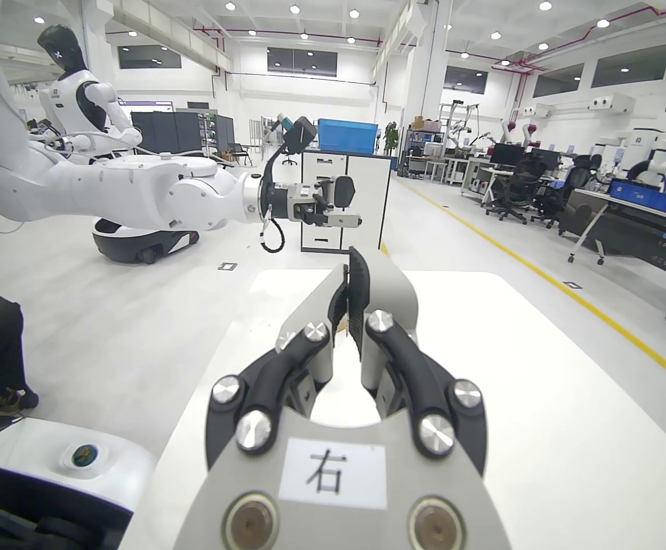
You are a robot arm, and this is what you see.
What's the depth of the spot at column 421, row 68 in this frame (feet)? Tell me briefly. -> It's 15.5 ft away.
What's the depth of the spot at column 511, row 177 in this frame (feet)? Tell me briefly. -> It's 12.4 ft away.
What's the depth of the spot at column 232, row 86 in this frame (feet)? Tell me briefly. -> It's 20.3 ft away.
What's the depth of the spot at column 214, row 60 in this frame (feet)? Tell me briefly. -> It's 19.2 ft away.
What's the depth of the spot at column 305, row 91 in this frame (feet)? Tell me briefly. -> It's 20.6 ft away.
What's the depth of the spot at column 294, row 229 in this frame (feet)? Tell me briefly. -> It's 9.0 ft away.
